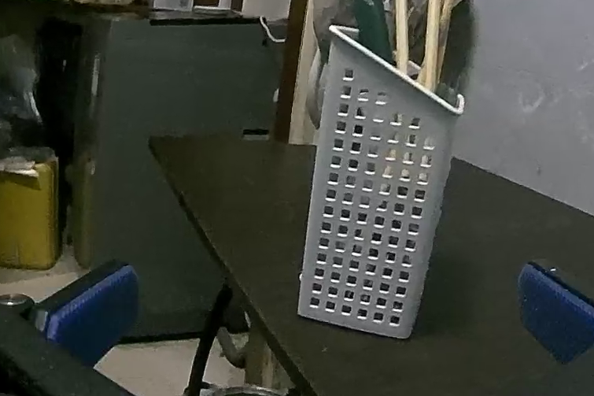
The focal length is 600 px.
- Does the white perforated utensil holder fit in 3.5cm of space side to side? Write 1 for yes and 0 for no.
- 0
